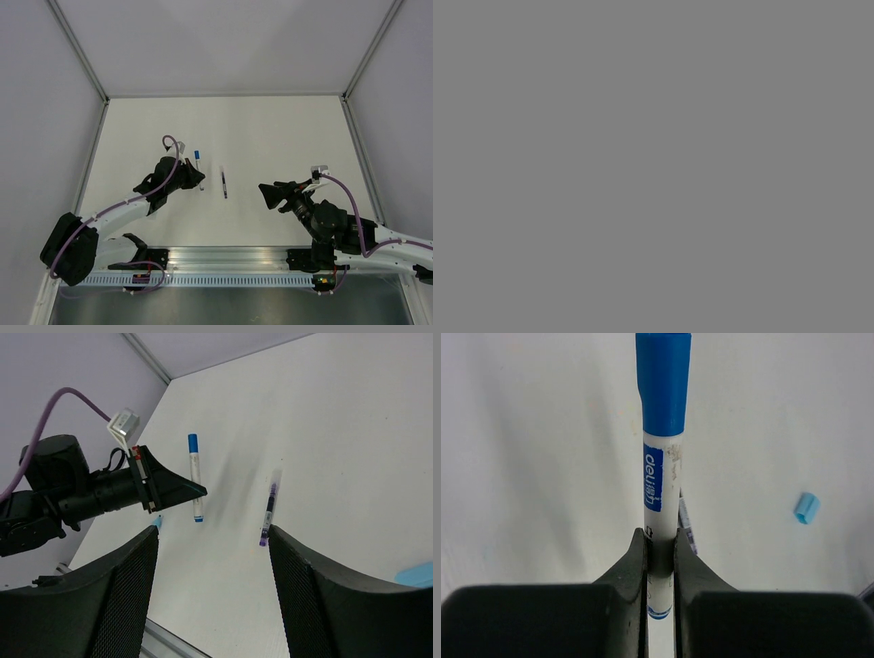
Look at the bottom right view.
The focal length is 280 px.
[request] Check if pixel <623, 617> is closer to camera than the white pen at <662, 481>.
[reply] Yep.
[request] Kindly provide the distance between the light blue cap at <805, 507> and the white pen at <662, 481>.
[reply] 32.0 centimetres.
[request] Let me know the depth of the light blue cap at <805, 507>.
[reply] 36.4 centimetres.
